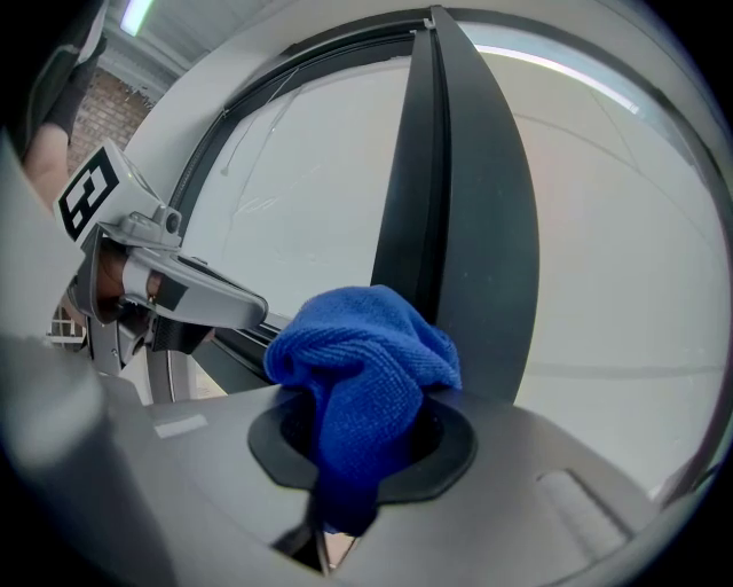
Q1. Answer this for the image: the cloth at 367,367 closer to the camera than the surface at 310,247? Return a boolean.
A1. True

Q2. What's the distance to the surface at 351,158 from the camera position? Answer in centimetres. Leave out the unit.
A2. 24.6

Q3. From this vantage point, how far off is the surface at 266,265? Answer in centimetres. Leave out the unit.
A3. 27.6

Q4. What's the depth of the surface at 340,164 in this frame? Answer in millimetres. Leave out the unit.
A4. 251

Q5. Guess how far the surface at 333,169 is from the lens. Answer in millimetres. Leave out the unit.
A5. 254

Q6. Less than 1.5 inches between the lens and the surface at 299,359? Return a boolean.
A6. False

